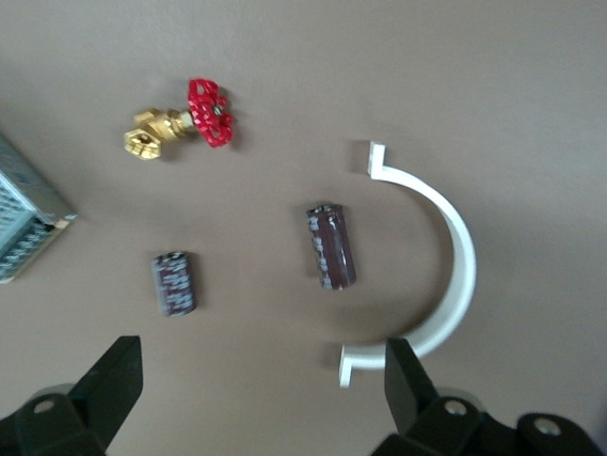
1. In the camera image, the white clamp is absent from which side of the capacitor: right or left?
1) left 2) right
1)
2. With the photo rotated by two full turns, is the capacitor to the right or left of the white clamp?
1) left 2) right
1)
